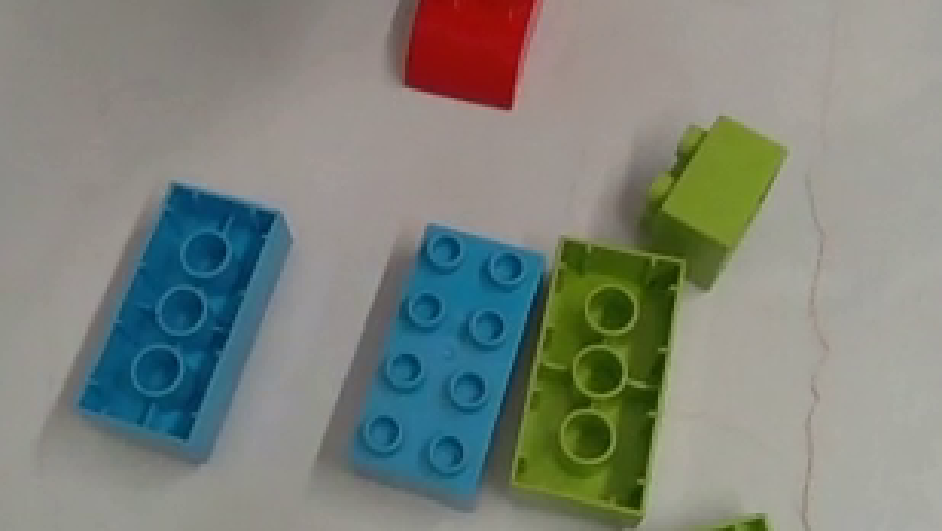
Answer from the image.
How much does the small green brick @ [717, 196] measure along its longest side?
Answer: 0.036 m or so.
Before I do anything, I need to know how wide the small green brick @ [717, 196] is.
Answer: The small green brick @ [717, 196]: about 0.025 m.
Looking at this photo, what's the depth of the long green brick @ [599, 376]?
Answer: Maybe 0.293 m.
